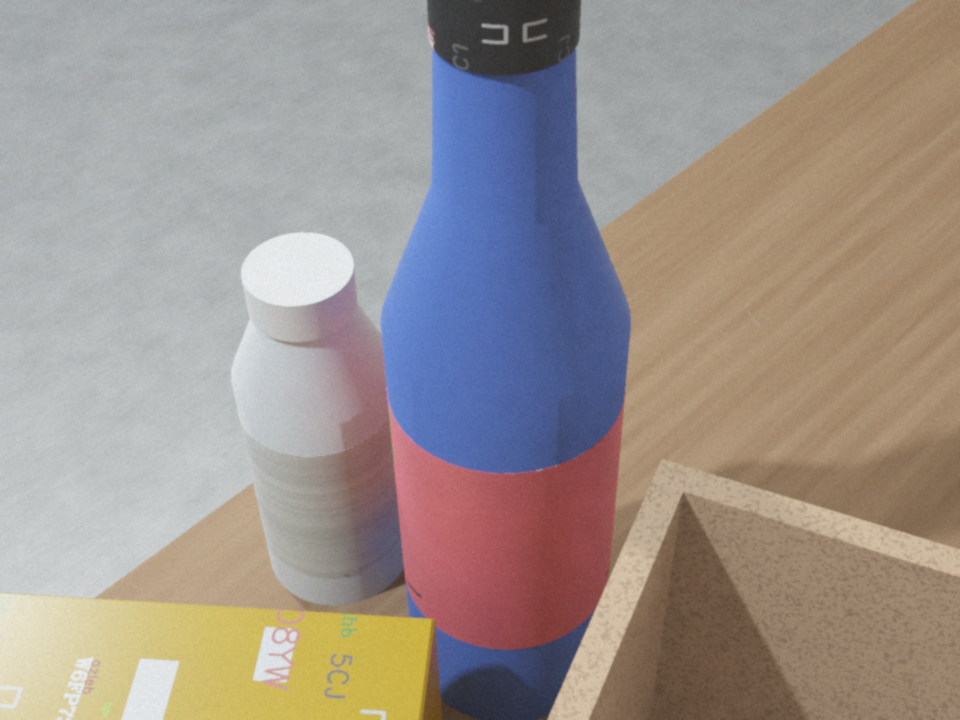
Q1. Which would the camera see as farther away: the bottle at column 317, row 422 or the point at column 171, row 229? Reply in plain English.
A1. Comparing how far the bottle at column 317, row 422 and the point at column 171, row 229 are from the camera, the farther is the point at column 171, row 229.

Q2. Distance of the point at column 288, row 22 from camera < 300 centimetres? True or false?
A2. True.

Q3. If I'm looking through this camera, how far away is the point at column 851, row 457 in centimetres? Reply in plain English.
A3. In this image, the depth of the point at column 851, row 457 is roughly 45.8 centimetres.

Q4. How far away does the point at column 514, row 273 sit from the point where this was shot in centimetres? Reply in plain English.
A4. In camera coordinates, the point at column 514, row 273 has a depth of 27.5 centimetres.

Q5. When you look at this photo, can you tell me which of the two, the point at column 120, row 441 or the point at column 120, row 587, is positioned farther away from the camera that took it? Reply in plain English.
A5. Comparing the point at column 120, row 441 with the point at column 120, row 587, the object at greater depth is the point at column 120, row 441.

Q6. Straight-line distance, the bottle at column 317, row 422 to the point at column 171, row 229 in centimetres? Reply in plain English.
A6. In the real scene, the bottle at column 317, row 422 and the point at column 171, row 229 are separated by 139.2 centimetres, point to point.

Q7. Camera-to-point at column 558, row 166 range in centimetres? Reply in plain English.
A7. The scene depth at the point at column 558, row 166 is 26.6 centimetres.

